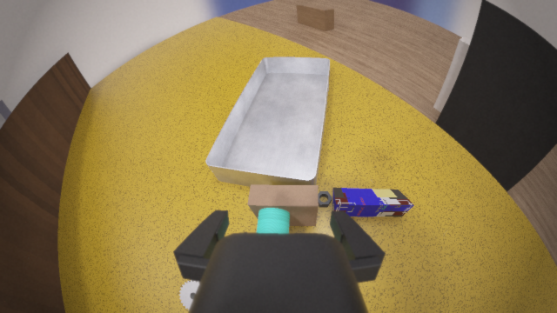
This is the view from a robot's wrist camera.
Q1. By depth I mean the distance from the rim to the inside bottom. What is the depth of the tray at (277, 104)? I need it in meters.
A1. 0.043

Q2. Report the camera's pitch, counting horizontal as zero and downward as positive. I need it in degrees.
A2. 53

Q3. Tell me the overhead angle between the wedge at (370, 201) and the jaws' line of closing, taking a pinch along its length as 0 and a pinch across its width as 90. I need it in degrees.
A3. 8

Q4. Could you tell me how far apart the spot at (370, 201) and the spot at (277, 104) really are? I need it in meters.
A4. 0.259

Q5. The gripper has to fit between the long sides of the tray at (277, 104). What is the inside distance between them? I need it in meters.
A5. 0.152

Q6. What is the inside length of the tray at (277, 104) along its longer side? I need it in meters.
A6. 0.302

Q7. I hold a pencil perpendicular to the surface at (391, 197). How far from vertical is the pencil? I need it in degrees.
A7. 44

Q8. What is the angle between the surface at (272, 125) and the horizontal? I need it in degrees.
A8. 0

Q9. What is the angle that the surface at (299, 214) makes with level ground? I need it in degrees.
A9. 90

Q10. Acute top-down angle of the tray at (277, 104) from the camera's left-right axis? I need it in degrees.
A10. 76

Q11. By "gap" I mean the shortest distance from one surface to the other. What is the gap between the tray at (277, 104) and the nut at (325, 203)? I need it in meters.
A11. 0.008

